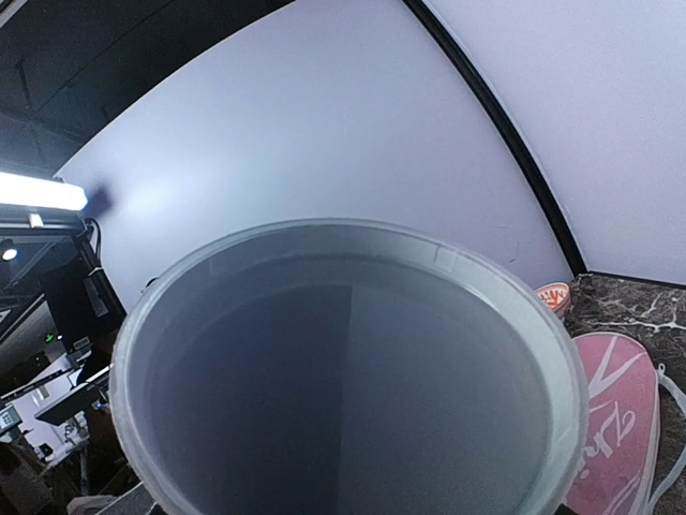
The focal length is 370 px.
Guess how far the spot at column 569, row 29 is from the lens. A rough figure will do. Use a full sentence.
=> Seen from the camera, the spot at column 569, row 29 lies at a depth of 42 centimeters.
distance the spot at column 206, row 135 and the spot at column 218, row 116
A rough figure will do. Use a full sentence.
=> As the crow flies, the spot at column 206, row 135 to the spot at column 218, row 116 is 5 centimeters.
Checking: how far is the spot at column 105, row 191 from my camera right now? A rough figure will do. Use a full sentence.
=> The camera sees the spot at column 105, row 191 at a depth of 79 centimeters.
